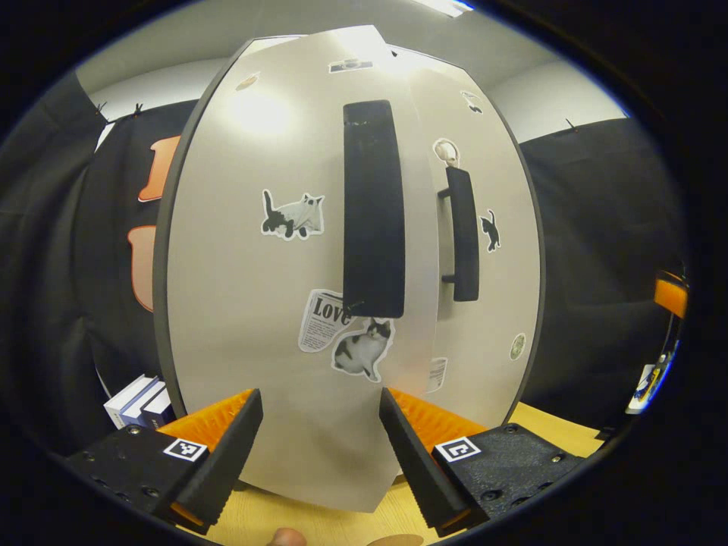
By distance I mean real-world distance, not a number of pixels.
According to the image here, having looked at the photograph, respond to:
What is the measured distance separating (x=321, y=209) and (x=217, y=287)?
8.2 centimetres

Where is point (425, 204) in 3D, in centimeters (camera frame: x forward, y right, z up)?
(13.5, 3.7, 4.5)

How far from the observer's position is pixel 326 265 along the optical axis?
0.138 metres

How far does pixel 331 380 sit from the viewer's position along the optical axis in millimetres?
134

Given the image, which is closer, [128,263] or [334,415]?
[334,415]

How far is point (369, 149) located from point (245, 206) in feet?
0.280

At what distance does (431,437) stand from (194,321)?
0.486 feet

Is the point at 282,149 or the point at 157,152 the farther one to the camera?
the point at 157,152

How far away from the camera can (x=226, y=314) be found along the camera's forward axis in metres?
0.124

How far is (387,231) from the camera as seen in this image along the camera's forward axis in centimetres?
12.8

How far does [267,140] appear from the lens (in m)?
0.133

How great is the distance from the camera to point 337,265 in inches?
5.47

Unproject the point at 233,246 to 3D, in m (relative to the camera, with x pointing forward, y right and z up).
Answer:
(0.127, -0.076, 0.018)

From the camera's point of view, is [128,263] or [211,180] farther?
[128,263]

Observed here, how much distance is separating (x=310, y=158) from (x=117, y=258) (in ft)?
2.462

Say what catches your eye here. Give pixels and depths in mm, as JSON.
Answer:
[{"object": "long dark handle", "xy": [373, 208], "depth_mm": 129}]

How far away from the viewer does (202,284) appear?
0.121 meters

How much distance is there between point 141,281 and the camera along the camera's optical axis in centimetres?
47.7
